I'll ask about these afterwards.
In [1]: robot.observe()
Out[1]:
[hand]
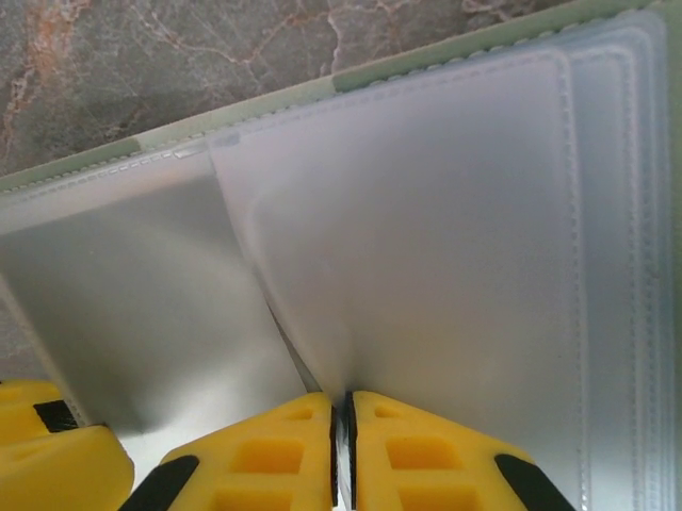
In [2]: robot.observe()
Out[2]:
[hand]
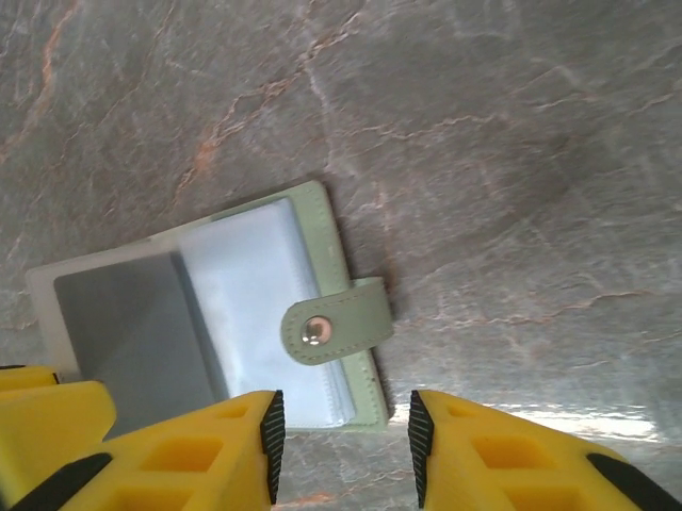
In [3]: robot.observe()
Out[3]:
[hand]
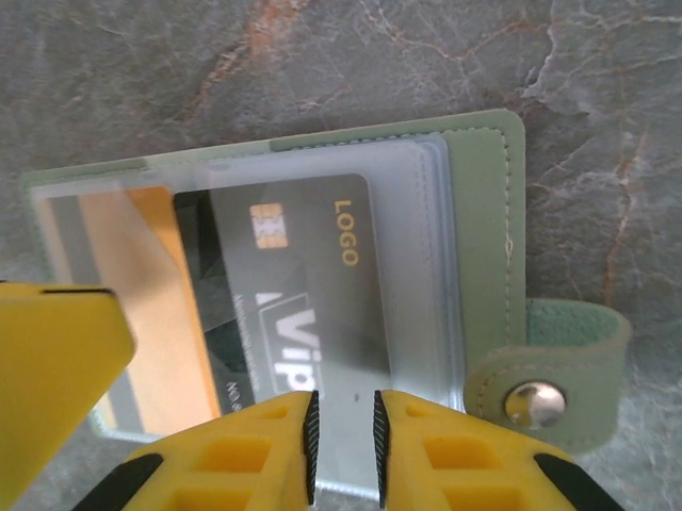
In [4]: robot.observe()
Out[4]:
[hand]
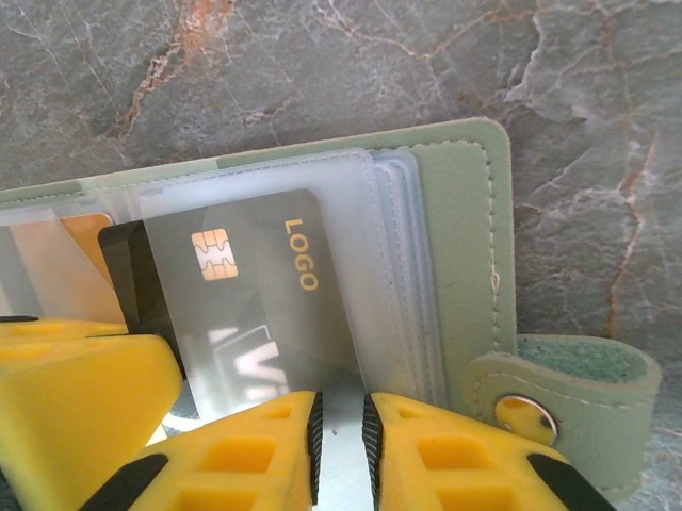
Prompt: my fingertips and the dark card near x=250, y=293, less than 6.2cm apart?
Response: yes

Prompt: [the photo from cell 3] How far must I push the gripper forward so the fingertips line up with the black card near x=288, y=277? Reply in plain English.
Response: Estimated 2.3cm.

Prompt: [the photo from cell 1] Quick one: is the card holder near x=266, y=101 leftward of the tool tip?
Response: yes

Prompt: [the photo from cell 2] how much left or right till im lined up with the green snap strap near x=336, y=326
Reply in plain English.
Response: Looks like 0.3cm left.

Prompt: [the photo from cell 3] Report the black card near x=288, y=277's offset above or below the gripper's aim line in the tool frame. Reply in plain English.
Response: Should be 2.1cm up.

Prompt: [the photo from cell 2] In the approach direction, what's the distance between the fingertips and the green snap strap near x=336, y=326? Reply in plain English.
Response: The green snap strap near x=336, y=326 is 4.6cm ahead.

